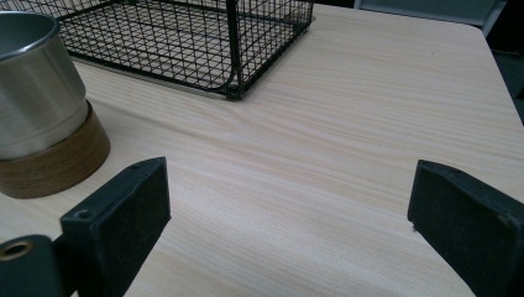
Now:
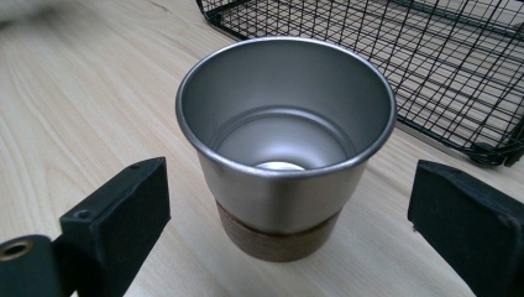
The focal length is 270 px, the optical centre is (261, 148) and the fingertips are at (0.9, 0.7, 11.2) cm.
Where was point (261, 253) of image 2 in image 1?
[21, 188]
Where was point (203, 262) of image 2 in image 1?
out of view
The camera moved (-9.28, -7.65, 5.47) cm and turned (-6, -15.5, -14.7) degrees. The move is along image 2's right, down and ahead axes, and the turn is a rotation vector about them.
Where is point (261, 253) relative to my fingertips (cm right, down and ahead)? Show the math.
In image 1: (21, 188)
Lens distortion: small
With the camera's turn undone = (21, 188) rotated by (6, 15.5, 14.7) degrees = (129, 112)
Shift in y = 112 − 253 = -141 px
Pixels from centre = 112 − 148 = -36 px
Depth = (focal length × move down − pixels from centre × move ahead) ÷ shift = (270 × (-7.65) − (-36) × 5.47) ÷ (-141) = (-2065.5 − (-196.92)) ÷ (-141) = -1868.58 ÷ (-141) = 13.3 cm
Right of the camera = (x − centre x) × depth ÷ focal length = (261 − 261) × 13.3 ÷ 270 = 0.0 cm
Down from the camera = (y − centre y) × depth ÷ focal length = (253 − 148) × 13.3 ÷ 270 = 5.2 cm
From the fingertips = (right, down, depth) − fingertips = (0.0, 5.2, 13.3) − (0.9, 0.7, 11.2) = (-0.9, 4.5, 2.1) cm
If I closed now, would that point be between the fingertips? no
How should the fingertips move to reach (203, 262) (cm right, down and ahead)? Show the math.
In image 1: out of view, so can't triangulate
Depth ≈ 14.0 cm
Right of the camera = (x − centre x) × depth ÷ focal length = (203 − 261) × 14.0 ÷ 270 = -3.0 cm
Down from the camera = (y − centre y) × depth ÷ focal length = (262 − 148) × 14.0 ÷ 270 = 5.9 cm
From the fingertips = (right, down, depth) − fingertips = (-3.0, 5.9, 14.0) − (0.9, 0.7, 11.2) = (-3.9, 5.2, 2.8) cm
If I closed now, would that point be between the fingertips? no
